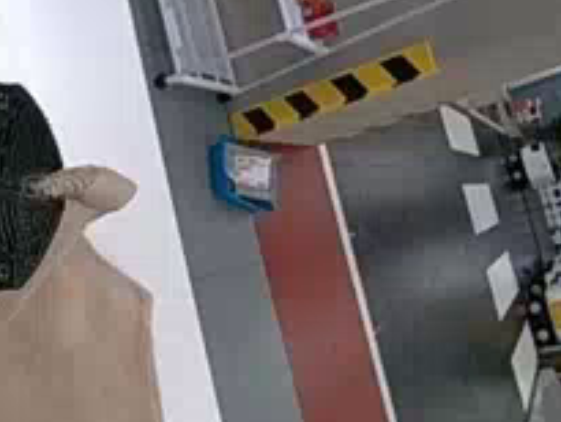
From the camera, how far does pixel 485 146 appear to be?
8984 millimetres

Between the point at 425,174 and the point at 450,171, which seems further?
the point at 450,171

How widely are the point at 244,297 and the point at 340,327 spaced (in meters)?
0.823

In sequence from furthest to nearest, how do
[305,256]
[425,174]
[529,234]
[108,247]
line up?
1. [529,234]
2. [425,174]
3. [305,256]
4. [108,247]

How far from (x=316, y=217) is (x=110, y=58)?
93.71 inches

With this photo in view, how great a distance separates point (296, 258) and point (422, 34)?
107.1cm

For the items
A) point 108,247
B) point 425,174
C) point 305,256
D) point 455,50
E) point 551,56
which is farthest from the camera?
point 425,174

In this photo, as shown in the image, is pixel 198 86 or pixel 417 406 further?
pixel 417 406

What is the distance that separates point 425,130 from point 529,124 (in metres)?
8.179

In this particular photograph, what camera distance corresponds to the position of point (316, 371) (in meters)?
2.444

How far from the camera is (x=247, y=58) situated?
2223 millimetres

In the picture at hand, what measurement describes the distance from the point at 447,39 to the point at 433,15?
94 mm

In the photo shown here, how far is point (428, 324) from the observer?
13.177 feet

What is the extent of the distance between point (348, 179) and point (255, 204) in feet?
4.314

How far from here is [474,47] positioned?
1891mm

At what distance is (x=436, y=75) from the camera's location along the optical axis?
2061 mm

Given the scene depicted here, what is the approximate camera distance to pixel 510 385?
5.938m

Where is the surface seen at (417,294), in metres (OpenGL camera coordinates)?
(0.905, -0.551, -3.994)

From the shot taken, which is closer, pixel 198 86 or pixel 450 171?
pixel 198 86

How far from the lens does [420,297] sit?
4.011 metres

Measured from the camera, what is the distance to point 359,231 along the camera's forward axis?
332.8 centimetres

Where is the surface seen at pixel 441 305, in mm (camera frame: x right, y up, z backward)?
(1194, -697, -4469)

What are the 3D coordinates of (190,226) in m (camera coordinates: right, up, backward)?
(-0.292, -0.047, -1.913)
